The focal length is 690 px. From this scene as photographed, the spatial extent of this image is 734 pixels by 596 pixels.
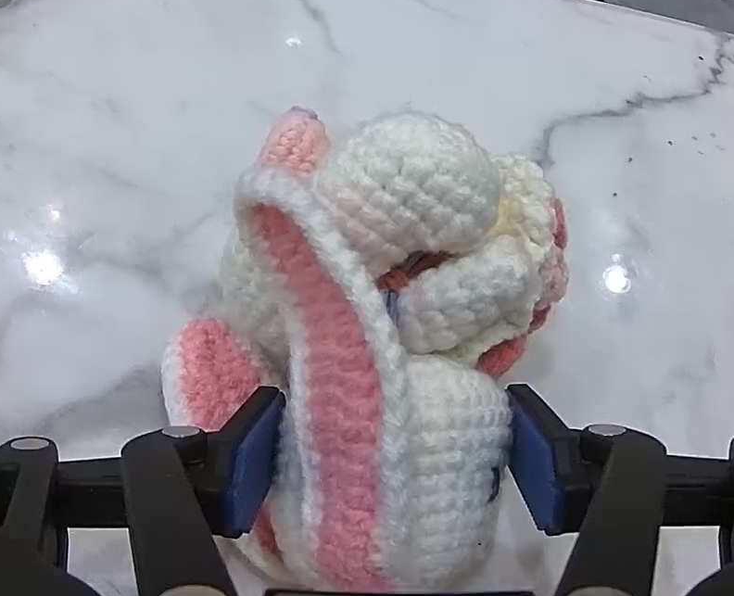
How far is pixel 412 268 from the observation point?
0.429 ft

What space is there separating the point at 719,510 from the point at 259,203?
3.66 inches

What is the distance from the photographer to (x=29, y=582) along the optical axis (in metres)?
0.06

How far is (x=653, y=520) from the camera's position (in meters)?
0.08

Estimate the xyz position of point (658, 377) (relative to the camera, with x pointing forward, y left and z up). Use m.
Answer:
(0.215, -0.096, -0.028)

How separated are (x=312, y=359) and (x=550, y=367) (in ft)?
0.36

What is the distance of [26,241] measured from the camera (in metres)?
0.20

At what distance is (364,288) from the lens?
12.0cm

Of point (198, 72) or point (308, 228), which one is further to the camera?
point (198, 72)

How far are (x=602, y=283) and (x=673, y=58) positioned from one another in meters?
0.16

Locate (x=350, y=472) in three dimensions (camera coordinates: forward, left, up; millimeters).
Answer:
(119, 3, -30)

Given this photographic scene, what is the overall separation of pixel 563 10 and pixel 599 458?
27.5 centimetres

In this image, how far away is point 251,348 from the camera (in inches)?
5.62

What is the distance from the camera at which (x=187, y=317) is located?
0.20 metres

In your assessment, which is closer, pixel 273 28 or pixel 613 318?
pixel 613 318

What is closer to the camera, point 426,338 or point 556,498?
point 556,498

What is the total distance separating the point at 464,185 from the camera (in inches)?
4.92

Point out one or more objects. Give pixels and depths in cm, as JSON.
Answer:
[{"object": "marble table", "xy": [24, 138], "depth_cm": 21.9}]
